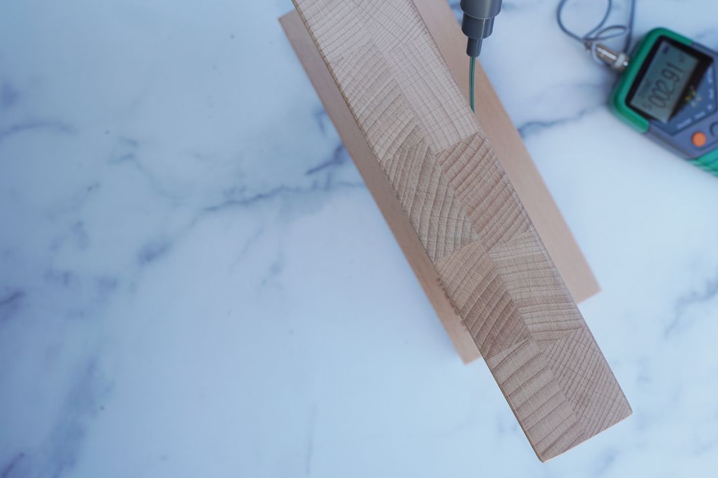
[request] how long the lcd display screen @ [665, 82] in real life
[reply] around 5 cm
[request] If I'm looking through this camera, how far away is the long wooden board @ [432, 150]?
[reply] Depth: 37 cm.
